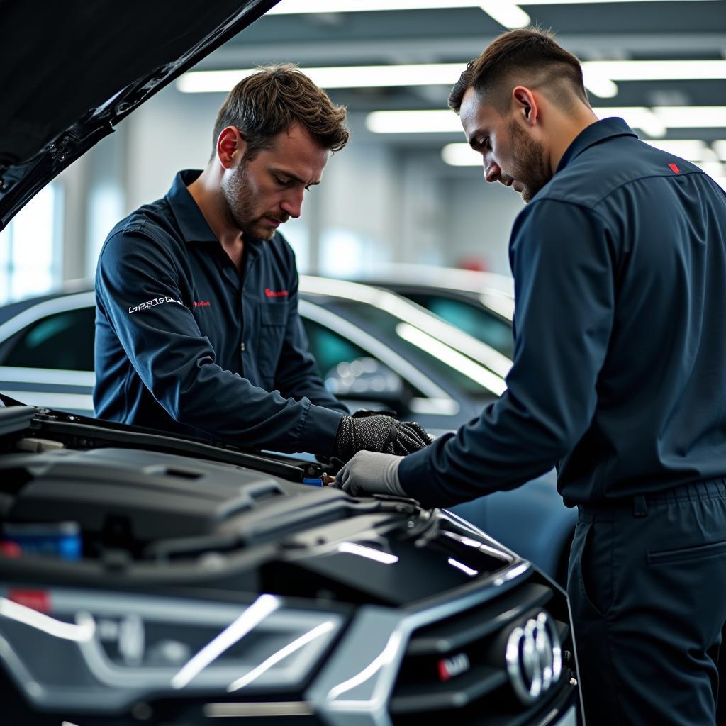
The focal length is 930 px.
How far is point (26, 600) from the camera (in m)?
1.02
